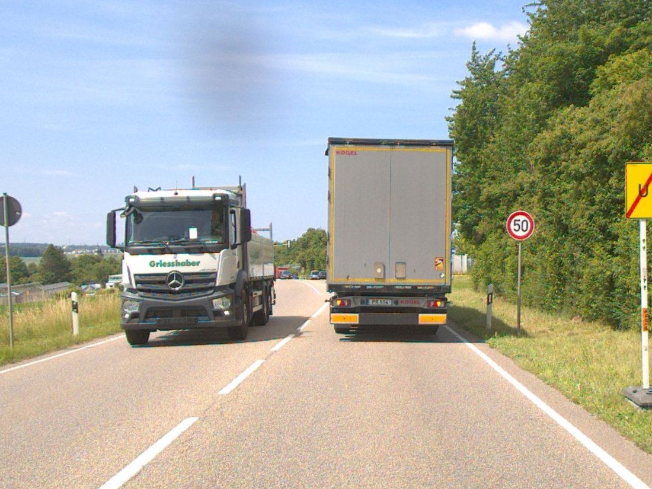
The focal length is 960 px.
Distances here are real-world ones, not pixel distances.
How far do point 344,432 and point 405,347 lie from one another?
893cm

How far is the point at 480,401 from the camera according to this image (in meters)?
10.9

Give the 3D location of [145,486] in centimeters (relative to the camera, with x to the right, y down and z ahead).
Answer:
(-124, 160, 672)

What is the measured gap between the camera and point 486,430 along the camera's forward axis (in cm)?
890

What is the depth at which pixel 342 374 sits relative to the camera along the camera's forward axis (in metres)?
13.6

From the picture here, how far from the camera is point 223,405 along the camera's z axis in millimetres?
10728

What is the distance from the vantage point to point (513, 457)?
25.1 ft

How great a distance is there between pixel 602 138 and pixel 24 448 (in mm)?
16184

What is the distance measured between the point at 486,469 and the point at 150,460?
2678 mm

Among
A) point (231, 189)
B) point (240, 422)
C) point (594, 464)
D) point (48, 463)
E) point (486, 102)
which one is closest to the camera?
point (594, 464)

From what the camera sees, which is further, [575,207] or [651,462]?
[575,207]

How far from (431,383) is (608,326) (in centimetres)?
988

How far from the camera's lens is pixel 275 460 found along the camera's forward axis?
7.72 m

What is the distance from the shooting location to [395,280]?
61.8 ft

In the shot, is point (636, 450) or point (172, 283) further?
point (172, 283)

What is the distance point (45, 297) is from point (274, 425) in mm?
20127

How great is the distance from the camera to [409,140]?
1887 cm

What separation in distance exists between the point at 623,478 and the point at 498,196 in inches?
1347

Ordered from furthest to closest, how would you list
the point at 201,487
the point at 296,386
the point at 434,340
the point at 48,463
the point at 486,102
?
the point at 486,102
the point at 434,340
the point at 296,386
the point at 48,463
the point at 201,487

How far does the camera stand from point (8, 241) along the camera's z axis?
19.8 meters

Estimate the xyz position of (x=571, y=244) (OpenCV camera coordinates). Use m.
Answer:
(6.58, 0.00, 25.25)

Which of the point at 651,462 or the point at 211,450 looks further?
the point at 211,450

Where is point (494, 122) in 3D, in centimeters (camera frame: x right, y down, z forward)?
(879, -610, 4971)
